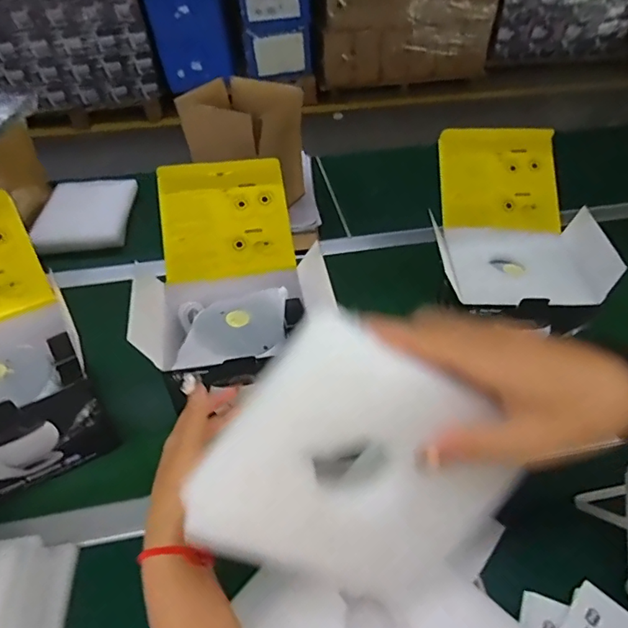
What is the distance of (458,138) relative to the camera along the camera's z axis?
0.733 m

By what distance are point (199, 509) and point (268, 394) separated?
7.6 cm

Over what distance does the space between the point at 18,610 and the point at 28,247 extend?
0.404 meters

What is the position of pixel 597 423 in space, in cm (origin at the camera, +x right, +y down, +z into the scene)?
(14.6, 5.6, 25.1)

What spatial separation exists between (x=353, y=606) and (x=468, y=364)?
24.7 centimetres

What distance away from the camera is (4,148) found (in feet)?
2.898

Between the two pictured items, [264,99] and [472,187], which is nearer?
[472,187]

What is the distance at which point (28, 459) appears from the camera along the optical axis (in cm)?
55.3

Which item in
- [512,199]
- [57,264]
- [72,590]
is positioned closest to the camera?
[72,590]

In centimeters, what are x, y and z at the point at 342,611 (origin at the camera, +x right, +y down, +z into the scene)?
(2.3, 23.4, 39.1)

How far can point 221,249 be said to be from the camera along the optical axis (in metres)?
0.660

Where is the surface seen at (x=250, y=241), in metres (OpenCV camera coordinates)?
(-0.085, -0.096, 0.666)

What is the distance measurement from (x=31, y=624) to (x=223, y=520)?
0.998 ft

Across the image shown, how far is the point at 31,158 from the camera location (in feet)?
3.204

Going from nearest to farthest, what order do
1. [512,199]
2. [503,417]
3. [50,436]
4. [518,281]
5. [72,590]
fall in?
[503,417]
[72,590]
[50,436]
[518,281]
[512,199]

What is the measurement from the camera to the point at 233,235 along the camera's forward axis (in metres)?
0.666

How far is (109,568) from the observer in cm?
52.3

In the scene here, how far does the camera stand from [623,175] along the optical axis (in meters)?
1.280

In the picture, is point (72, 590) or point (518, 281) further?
point (518, 281)

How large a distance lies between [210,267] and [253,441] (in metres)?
0.408

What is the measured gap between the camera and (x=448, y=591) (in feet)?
1.316

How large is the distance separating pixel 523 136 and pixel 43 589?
0.799 meters

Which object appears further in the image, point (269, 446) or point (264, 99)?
point (264, 99)
